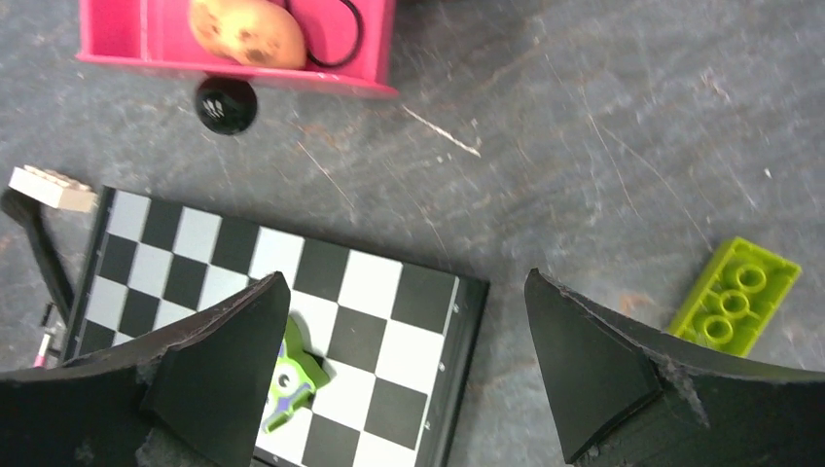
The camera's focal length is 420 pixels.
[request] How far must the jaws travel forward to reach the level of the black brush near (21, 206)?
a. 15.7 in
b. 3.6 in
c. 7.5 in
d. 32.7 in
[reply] c.
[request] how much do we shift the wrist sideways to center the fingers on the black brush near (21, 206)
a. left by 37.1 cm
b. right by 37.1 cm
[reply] a.
